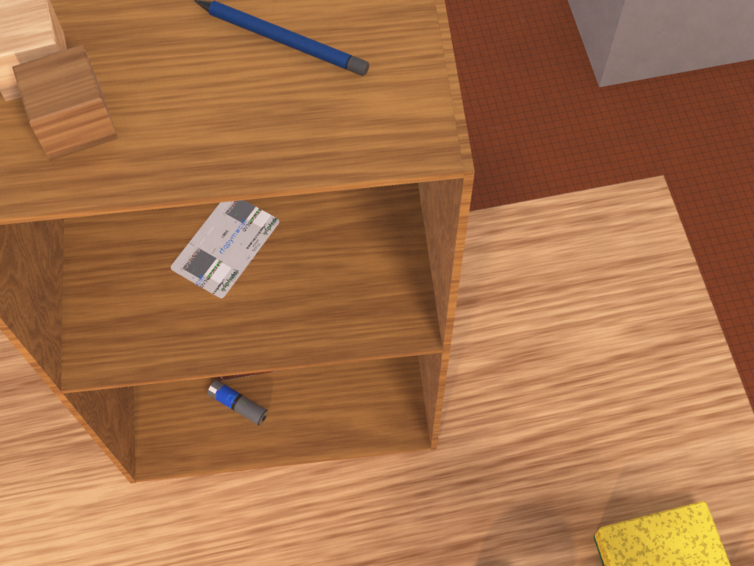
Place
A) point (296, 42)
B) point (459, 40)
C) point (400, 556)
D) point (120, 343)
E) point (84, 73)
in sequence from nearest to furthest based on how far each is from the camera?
point (84, 73) < point (296, 42) < point (120, 343) < point (400, 556) < point (459, 40)

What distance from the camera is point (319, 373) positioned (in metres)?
1.13

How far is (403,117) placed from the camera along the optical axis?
621 mm

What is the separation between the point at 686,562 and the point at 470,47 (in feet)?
4.71

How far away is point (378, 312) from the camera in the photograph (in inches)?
33.96

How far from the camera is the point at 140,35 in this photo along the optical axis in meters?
0.65

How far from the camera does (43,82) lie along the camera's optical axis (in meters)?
0.58

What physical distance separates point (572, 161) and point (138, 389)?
4.007 feet

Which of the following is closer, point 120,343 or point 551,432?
point 120,343

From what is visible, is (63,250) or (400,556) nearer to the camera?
(63,250)

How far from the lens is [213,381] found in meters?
1.12

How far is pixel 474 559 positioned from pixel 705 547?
222 mm

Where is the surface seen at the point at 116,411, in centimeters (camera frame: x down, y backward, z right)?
(12.5, -102.8, -25.2)

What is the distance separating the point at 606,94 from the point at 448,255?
60.57 inches

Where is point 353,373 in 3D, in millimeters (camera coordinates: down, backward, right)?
(96, -1128, -25)

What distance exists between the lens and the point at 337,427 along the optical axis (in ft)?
3.62

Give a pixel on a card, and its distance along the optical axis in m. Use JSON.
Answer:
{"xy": [224, 246], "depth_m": 0.889}

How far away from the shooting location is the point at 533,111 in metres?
2.15

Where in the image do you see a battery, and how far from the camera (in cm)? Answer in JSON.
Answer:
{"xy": [238, 402], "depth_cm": 109.6}
